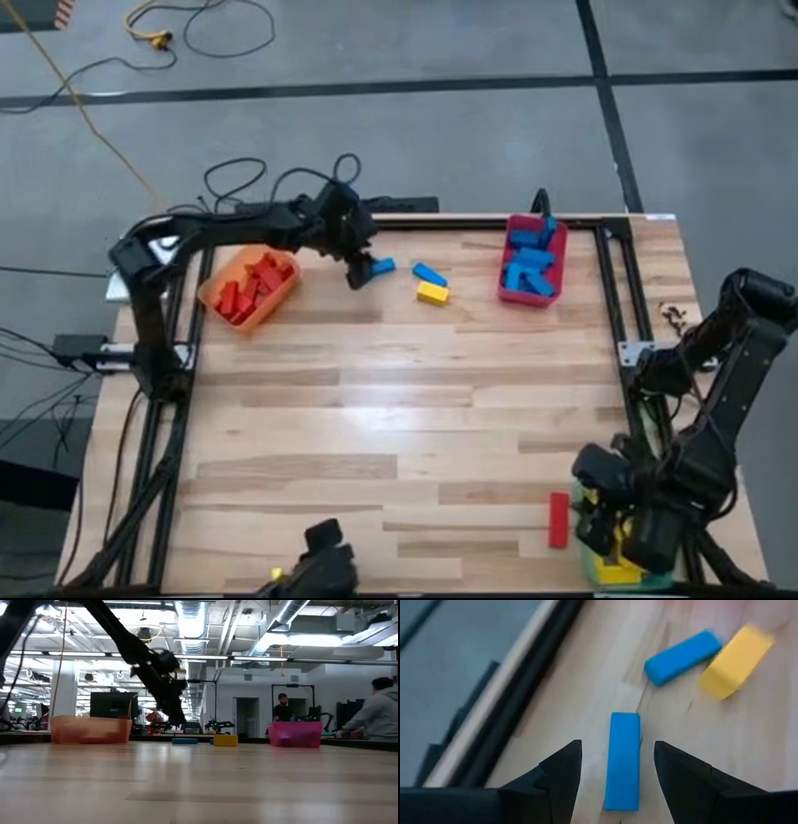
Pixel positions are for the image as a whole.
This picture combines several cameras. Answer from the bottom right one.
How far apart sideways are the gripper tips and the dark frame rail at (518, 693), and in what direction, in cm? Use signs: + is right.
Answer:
-8.3
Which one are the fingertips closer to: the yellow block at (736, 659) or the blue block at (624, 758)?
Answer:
blue block
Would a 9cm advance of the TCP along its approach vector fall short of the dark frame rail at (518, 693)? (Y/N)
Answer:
N
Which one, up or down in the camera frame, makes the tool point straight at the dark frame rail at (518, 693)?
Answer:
up
